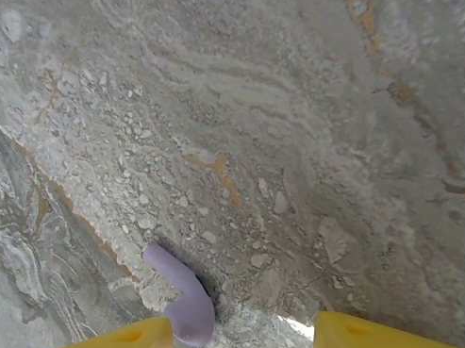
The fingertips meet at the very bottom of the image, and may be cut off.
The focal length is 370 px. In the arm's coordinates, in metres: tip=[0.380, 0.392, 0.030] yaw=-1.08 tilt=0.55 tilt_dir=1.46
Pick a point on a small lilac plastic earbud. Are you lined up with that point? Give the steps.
Small lilac plastic earbud: at (192, 312)
Going straight down, the gripper lands at: (258, 314)
Gap right in the picture ≈ -0.017 m
Gap up in the picture ≈ 0.001 m
Picture right, in the arm's axes = (cos(yaw), sin(yaw)) = (cos(-1.08), sin(-1.08)) = (0.471, -0.882)
Picture up, in the arm's axes = (-sin(yaw), cos(yaw)) = (0.882, 0.471)
Move = gap right × picture right + gap up × picture up = -0.017 × (0.471, -0.882) + 0.001 × (0.882, 0.471) = (-0.007, 0.015) m
New position = tip + move = (0.380, 0.392) + (-0.007, 0.015) = (0.373, 0.407) m
Distance to move = √((-0.007)² + 0.015²) = 0.017 m
Lined up (within 0.02 m)? 0.017 < 0.02, so yes
